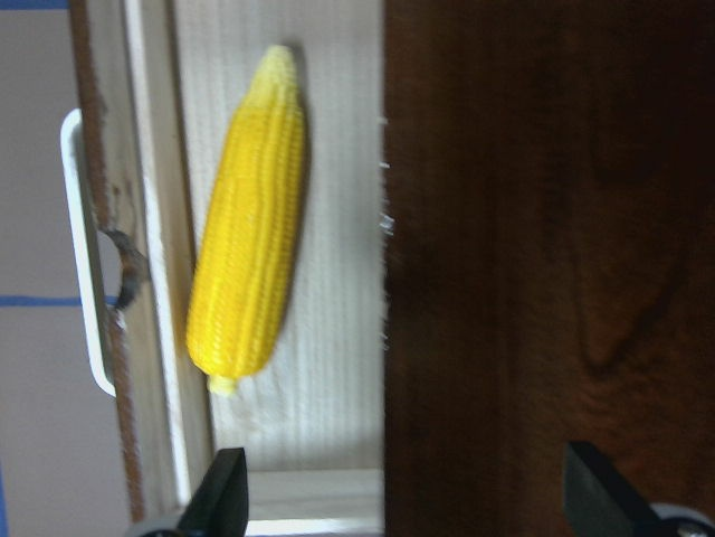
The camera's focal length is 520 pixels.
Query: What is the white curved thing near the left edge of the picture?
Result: It is a handle on the front of the drawer.
Query: How far away from the viewer does pixel column 689, row 94 sit (inches)? No need to be exact. Answer in a sentence.
Result: Seen from the camera, pixel column 689, row 94 lies at a depth of 9 inches.
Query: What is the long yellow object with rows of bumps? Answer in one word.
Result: Corn
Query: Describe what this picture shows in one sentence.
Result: A yellow ear of corn lies in a partly open wooden drawer beside a dark brown wooden surface, with a gripper's black fingertips showing at the bottom.
Query: What is the depth value of pixel column 161, row 491 (inches)? No need to be exact. Answer in a sentence.
Result: Pixel column 161, row 491 sits 11 inches from the camera.
Query: The drawer floor at column 335, row 280 from pixel column 689, row 94, distance (inches)? No need to be exact. Answer in a sentence.
Result: distance from the drawer floor at column 335, row 280 to pixel column 689, row 94 is roughly 8 inches
Query: Where along the depth axis is the drawer floor at column 335, row 280, counting from the camera (inches)? No need to be exact. Answer in a sentence.
Result: Looking through the camera, the drawer floor at column 335, row 280 is about 12 inches away.
